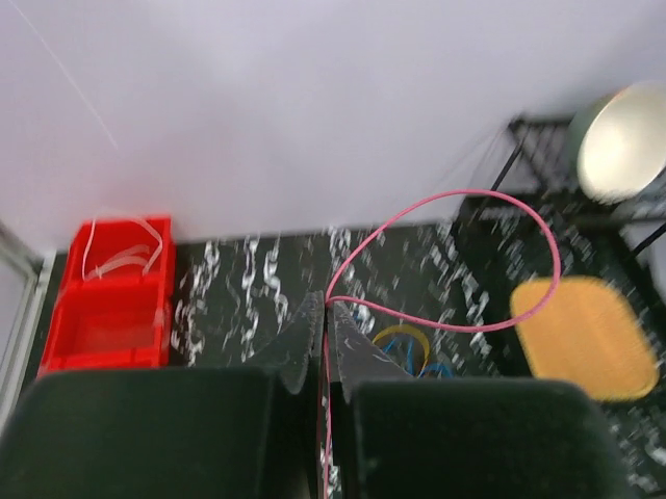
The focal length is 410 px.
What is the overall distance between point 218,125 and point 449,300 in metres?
0.475

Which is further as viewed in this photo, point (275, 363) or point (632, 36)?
point (632, 36)

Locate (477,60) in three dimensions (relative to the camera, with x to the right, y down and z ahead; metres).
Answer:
(0.187, -0.253, 0.528)

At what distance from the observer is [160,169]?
596 mm

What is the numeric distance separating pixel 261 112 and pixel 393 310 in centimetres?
38.4

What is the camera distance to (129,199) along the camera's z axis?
25.01 inches

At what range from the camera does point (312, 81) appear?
20.31 inches

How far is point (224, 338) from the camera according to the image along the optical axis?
2.136ft

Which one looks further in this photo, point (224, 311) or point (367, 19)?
point (224, 311)

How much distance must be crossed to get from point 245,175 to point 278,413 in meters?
0.622

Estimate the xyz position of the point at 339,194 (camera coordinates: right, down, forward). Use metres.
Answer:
(0.009, -0.102, 0.710)

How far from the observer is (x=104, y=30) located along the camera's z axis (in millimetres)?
424

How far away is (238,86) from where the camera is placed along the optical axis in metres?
0.504

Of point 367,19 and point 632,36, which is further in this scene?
point 632,36

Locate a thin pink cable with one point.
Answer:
[458,193]

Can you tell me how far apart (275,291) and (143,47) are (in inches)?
16.08

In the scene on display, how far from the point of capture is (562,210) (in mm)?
611

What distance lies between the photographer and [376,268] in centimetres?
74.6
